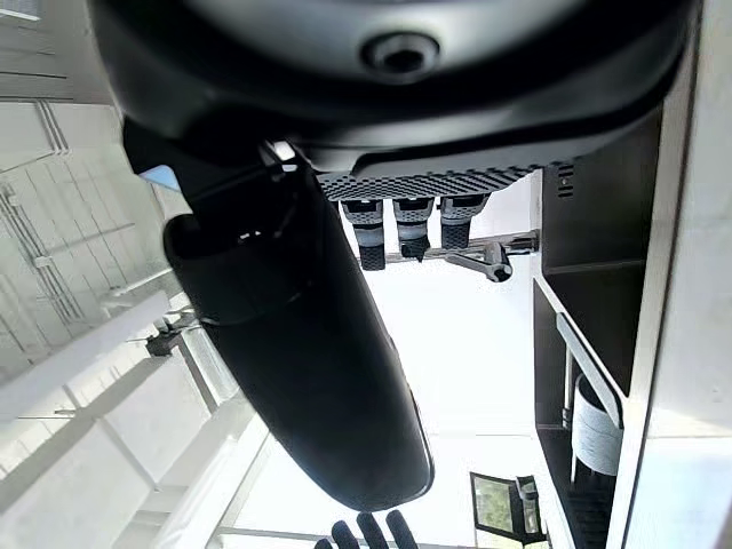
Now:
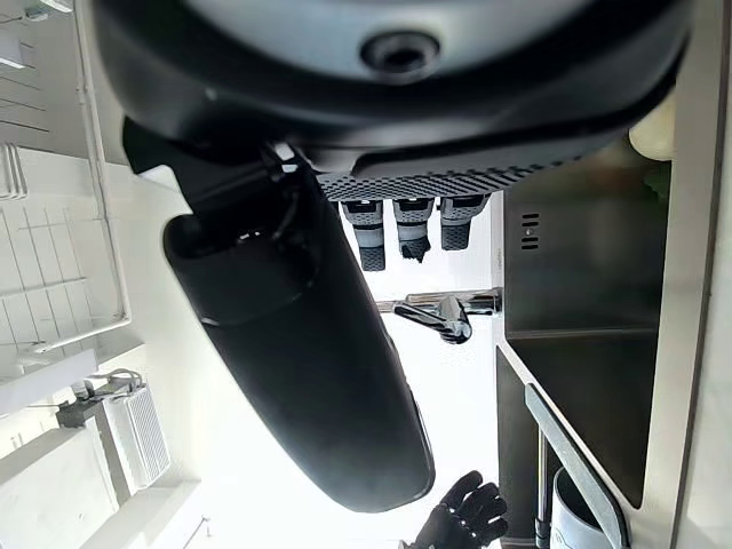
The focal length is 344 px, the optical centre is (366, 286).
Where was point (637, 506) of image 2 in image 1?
[627, 395]
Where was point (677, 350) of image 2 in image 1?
[652, 313]
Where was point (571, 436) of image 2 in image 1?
[589, 351]
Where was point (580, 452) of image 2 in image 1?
[594, 362]
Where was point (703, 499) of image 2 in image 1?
[660, 394]
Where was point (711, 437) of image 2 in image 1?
[665, 363]
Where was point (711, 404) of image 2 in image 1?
[666, 345]
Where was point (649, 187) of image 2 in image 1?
hidden
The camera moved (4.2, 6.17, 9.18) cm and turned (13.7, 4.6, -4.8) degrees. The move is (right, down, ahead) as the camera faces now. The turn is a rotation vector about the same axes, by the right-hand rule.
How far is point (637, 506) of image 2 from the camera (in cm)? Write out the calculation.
Match in image 1: (627, 395)
Lens distortion: small
Without the rotation = (627, 395) rotated by (-13.7, -4.6, 4.8) degrees = (599, 508)
Shift in x = 599 - 637 = -38 px
Pixels from centre = 599 - 366 = 233 px
Depth = (focal length × move right - pixels from centre × move ahead) / shift = (344 × 4.2 - 233 × 9.18) / (-38) = (1444.8 - 2138.94) / (-38) = -694.14 / (-38) = 18.3 cm
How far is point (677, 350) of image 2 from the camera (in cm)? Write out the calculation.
Match in image 1: (652, 313)
Lens distortion: small
Without the rotation = (652, 313) rotated by (-13.7, -4.6, 4.8) degrees = (616, 418)
Shift in y = 418 - 350 = 68 px
Pixels from centre = 418 - 286 = 132 px
Depth = (focal length × move down - pixels from centre × move ahead) / shift = (344 × 6.17 - 132 × 9.18) / 68 = (2122.48 - 1211.76) / 68 = 910.72 / 68 = 13.4 cm
